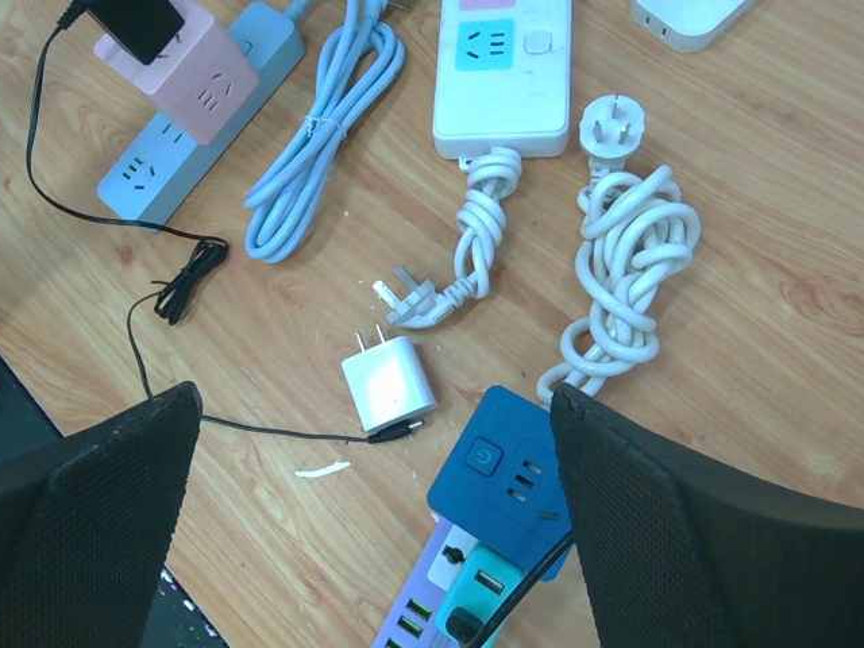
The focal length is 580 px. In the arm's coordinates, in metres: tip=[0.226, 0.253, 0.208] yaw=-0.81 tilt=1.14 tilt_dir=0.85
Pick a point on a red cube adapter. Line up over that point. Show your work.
Red cube adapter: pixel (197, 81)
Where the gripper would land: (455, 441)
Error right in the picture ~ -0.139 m
Error up in the picture ~ 0.204 m
Picture right, in the arm's axes = (cos(yaw), sin(yaw)) = (cos(-0.81), sin(-0.81)) = (0.689, -0.724)
Picture up, in the arm's axes = (-sin(yaw), cos(yaw)) = (0.724, 0.689)
Move = error right * picture right + error up * picture up = -0.139 * (0.689, -0.724) + 0.204 * (0.724, 0.689) = (0.052, 0.241) m
Goal = tip + move = (0.226, 0.253) + (0.052, 0.241) = (0.278, 0.494) m
Length of the move = sqrt(0.052**2 + 0.241**2) = 0.247 m
Lined up before the move (within 0.02 m)? 0.247 >= 0.02, so no
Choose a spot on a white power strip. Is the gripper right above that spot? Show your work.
White power strip: pixel (504, 37)
Where the gripper would land: (455, 441)
Error right in the picture ~ 0.040 m
Error up in the picture ~ 0.234 m
Picture right, in the arm's axes = (cos(yaw), sin(yaw)) = (cos(-0.81), sin(-0.81)) = (0.689, -0.724)
Picture up, in the arm's axes = (-sin(yaw), cos(yaw)) = (0.724, 0.689)
Move = error right * picture right + error up * picture up = 0.040 * (0.689, -0.724) + 0.234 * (0.724, 0.689) = (0.197, 0.132) m
Goal = tip + move = (0.226, 0.253) + (0.197, 0.132) = (0.423, 0.385) m
Length of the move = sqrt(0.197**2 + 0.132**2) = 0.237 m
Lined up (within 0.02 m)? 0.237 >= 0.02, so no
